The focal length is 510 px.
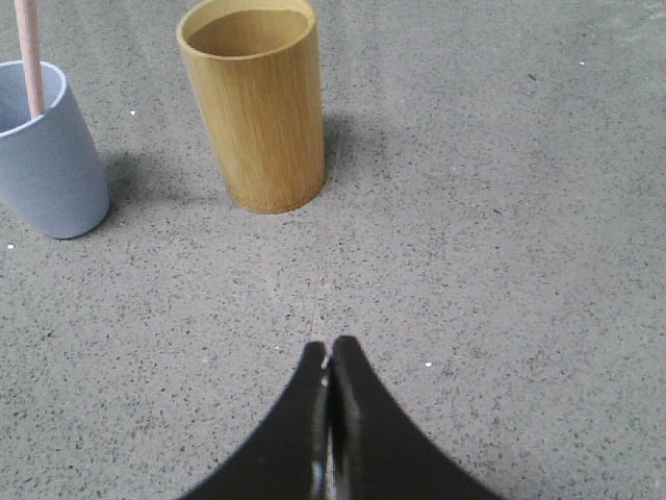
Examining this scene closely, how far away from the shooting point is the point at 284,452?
7.1 centimetres

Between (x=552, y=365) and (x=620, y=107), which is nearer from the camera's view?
(x=552, y=365)

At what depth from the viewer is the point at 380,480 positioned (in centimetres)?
6.4

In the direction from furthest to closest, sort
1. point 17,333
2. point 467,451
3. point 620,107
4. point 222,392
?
point 620,107
point 17,333
point 222,392
point 467,451

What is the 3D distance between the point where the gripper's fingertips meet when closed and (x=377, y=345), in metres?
0.200

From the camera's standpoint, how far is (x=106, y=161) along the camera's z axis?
1.395 feet

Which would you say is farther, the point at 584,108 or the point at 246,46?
the point at 584,108

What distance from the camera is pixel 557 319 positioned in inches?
12.53

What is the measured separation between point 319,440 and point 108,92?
0.486 m

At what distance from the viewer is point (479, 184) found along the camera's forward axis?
39.2 cm

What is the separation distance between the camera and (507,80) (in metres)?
0.473

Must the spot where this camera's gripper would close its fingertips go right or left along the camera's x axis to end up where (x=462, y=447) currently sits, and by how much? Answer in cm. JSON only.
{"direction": "right", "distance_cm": 6.7}

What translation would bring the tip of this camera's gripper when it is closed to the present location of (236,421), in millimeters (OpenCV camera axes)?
(-55, 70, 170)

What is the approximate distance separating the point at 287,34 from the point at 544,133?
0.748 ft

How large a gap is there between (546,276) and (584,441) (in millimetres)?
105

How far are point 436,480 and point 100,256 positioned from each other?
1.139ft

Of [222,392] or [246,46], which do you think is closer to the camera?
[222,392]

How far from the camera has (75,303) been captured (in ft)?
1.114

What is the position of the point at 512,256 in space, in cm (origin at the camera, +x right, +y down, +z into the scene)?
(12.4, 1.3, 34.9)

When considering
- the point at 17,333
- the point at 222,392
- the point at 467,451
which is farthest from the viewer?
the point at 17,333

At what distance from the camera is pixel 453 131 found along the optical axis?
432mm

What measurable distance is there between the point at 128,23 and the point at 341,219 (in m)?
0.367

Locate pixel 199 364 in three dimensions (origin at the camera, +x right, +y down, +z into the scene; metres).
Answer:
(-0.078, 0.076, 0.309)

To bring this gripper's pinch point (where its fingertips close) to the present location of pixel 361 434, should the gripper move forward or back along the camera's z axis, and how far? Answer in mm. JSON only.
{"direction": "back", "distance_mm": 40}

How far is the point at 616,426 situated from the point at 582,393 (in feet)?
0.074

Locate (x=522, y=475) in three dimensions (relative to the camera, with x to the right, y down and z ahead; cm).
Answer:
(9.9, 12.1, 26.4)

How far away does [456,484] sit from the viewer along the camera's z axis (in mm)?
63
